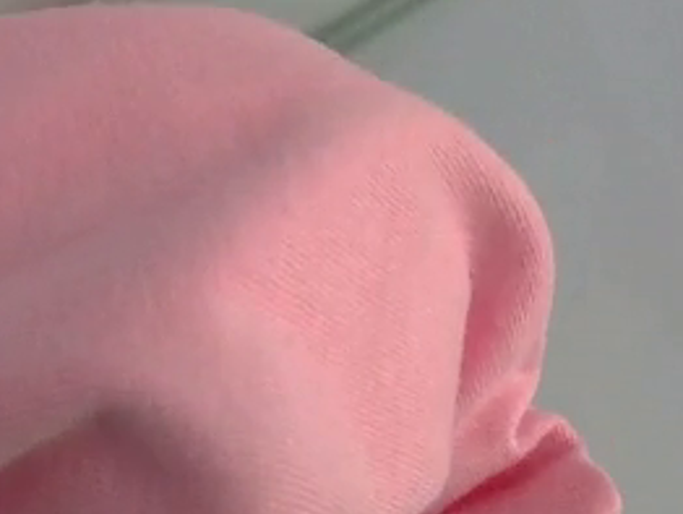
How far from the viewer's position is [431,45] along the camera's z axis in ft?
3.37

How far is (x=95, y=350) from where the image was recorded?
81mm

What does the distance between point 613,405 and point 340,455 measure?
0.86 m

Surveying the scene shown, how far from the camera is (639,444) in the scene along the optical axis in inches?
35.27

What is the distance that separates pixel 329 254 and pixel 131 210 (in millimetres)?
19

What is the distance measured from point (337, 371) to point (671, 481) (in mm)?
857

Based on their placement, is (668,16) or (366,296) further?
(668,16)

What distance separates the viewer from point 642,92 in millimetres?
926

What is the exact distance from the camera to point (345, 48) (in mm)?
1057

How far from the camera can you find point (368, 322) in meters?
0.10

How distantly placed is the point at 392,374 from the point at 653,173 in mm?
863

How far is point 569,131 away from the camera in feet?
3.13

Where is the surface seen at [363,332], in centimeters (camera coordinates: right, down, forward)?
(0.2, 0.7, 9.6)

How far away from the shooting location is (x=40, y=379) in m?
0.08

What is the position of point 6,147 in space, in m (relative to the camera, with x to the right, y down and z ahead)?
(-0.032, -0.010, 0.096)

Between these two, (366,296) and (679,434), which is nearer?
(366,296)

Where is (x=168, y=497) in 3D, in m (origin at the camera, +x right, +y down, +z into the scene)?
(-0.014, 0.020, 0.081)

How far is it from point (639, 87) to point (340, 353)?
887 millimetres

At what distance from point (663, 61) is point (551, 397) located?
0.31m

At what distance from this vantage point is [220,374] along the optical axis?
0.08m
